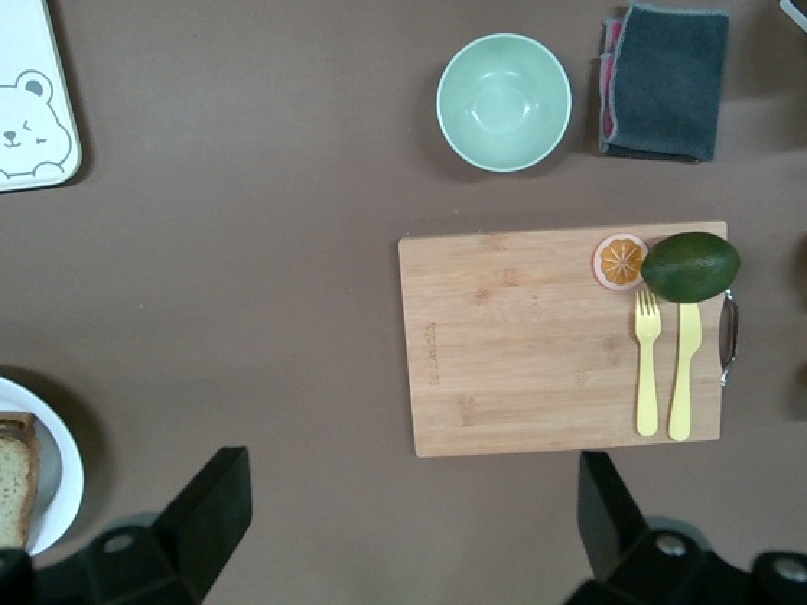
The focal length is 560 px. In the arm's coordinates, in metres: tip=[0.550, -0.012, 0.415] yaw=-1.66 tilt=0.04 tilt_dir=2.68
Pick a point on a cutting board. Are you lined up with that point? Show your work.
Cutting board: at (521, 345)
Going straight down, the gripper lands at: (448, 257)
Gap right in the picture ≈ 0.075 m
Gap up in the picture ≈ -0.094 m
Picture right, in the arm's axes = (cos(yaw), sin(yaw)) = (cos(-1.66), sin(-1.66)) = (-0.089, -0.996)
Picture up, in the arm's axes = (-sin(yaw), cos(yaw)) = (0.996, -0.089)
Move = gap right × picture right + gap up × picture up = 0.075 × (-0.089, -0.996) + (-0.094) × (0.996, -0.089) = (-0.100, -0.066) m
Target = tip + move = (0.550, -0.012) + (-0.100, -0.066) = (0.450, -0.078) m
Length of the move = √((-0.100)² + (-0.066)²) = 0.120 m
Lined up (within 0.02 m)? 0.120 ≥ 0.02, so no
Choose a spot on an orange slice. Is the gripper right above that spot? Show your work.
Orange slice: at (618, 257)
Going straight down, the gripper lands at: (448, 257)
Gap right in the picture ≈ 0.170 m
Gap up in the picture ≈ -0.001 m
Picture right, in the arm's axes = (cos(yaw), sin(yaw)) = (cos(-1.66), sin(-1.66)) = (-0.089, -0.996)
Picture up, in the arm's axes = (-sin(yaw), cos(yaw)) = (0.996, -0.089)
Move = gap right × picture right + gap up × picture up = 0.170 × (-0.089, -0.996) + (-0.001) × (0.996, -0.089) = (-0.016, -0.169) m
Target = tip + move = (0.550, -0.012) + (-0.016, -0.169) = (0.534, -0.181) m
Length of the move = √((-0.016)² + (-0.169)²) = 0.170 m
Lined up (within 0.02 m)? 0.170 ≥ 0.02, so no
